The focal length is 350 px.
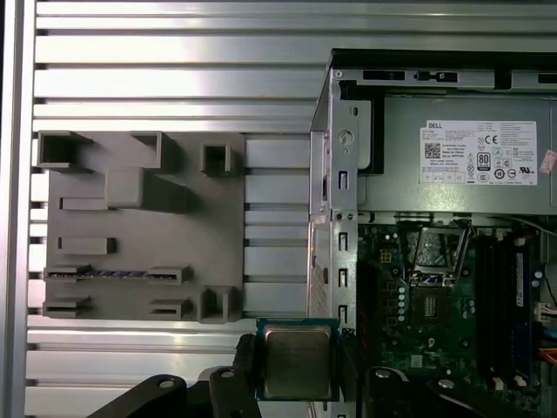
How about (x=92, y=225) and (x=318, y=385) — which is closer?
(x=318, y=385)

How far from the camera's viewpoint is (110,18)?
39.4 cm

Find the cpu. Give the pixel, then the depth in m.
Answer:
[296,360], 0.149 m

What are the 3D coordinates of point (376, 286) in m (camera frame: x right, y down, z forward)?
(0.063, 0.047, 0.221)

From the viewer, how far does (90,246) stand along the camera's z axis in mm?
366

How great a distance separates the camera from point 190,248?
0.377 m

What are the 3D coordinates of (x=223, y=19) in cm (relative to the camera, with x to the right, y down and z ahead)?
(-6.4, -22.2, 39.2)

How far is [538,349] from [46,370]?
0.519 m

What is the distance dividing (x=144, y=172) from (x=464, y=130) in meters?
0.220

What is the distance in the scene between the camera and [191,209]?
37.9cm

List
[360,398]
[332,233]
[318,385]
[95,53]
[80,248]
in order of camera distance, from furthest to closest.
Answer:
[95,53] > [80,248] > [332,233] > [318,385] > [360,398]

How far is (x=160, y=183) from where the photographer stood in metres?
0.281

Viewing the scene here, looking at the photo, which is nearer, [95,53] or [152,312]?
[152,312]

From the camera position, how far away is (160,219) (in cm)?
37.8

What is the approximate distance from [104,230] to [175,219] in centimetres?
7.9

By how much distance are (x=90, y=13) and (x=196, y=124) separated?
0.181 metres

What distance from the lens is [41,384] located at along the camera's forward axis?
0.379 m

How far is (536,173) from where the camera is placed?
0.225m
